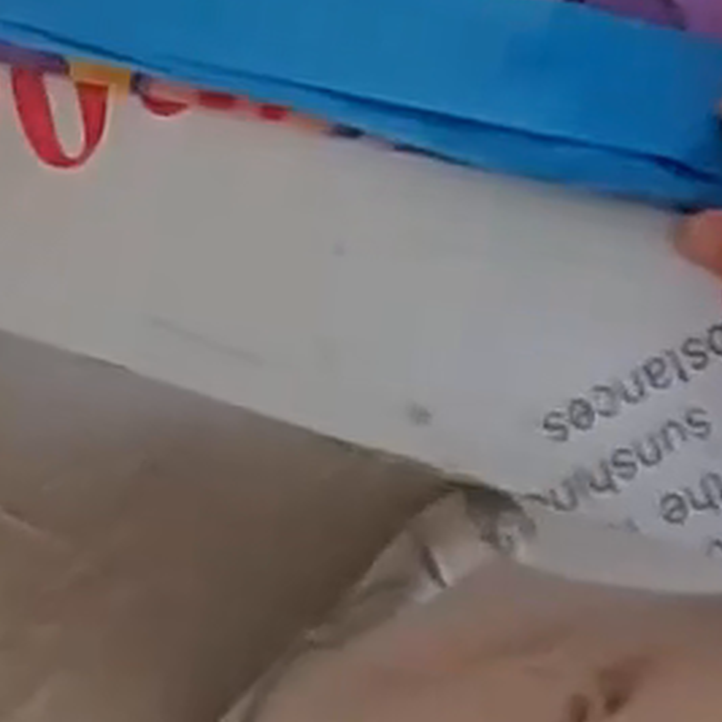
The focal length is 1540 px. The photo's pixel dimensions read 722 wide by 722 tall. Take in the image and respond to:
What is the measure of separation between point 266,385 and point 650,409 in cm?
11.0

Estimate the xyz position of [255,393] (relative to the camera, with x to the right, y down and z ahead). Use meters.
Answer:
(-0.030, 0.009, 0.442)

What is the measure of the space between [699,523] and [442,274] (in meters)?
0.10

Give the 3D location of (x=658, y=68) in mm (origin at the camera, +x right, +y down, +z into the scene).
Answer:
(83, -82, 446)

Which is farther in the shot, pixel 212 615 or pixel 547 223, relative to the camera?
pixel 212 615

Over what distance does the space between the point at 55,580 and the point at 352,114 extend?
0.50 m

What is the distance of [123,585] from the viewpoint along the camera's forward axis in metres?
0.87

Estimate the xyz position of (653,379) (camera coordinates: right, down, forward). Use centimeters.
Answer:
(8.3, 0.6, 45.2)

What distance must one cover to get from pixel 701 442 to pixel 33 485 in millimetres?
492

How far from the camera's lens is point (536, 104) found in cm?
44.1

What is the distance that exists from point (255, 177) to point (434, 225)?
5.2cm

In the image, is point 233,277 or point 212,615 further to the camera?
point 212,615

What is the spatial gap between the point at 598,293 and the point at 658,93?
0.06 meters

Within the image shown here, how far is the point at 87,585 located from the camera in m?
0.87

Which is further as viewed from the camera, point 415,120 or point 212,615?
point 212,615

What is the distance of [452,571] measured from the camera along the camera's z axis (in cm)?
82.7

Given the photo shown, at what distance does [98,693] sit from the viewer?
0.87 metres

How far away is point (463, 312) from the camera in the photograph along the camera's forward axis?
0.44 meters

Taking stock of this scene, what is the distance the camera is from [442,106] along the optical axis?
43.8cm

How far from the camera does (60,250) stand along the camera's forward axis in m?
0.43

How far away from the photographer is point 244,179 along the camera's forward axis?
1.418ft
